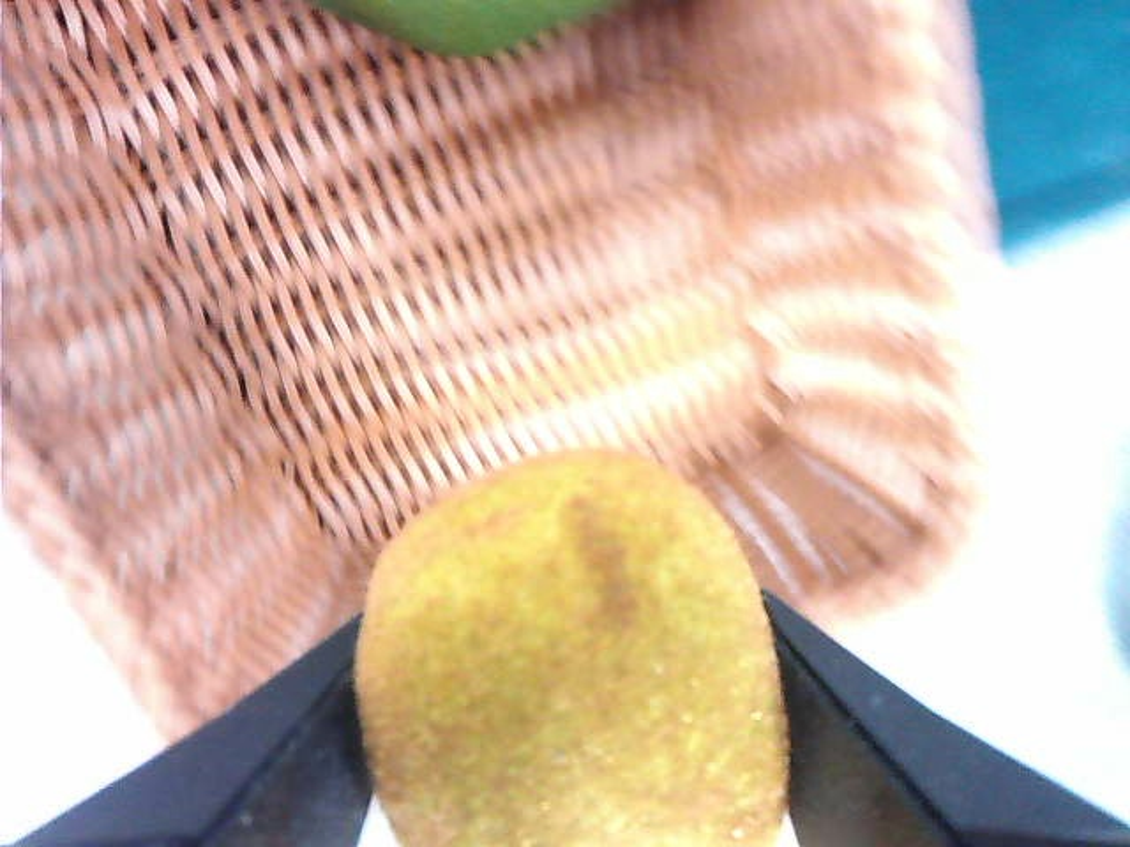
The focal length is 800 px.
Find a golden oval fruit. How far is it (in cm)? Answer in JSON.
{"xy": [569, 655], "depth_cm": 8.3}
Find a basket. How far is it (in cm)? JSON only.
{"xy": [444, 337], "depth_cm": 20.5}
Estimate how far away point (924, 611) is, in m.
0.173
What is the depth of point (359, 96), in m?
0.186
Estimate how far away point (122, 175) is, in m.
0.187
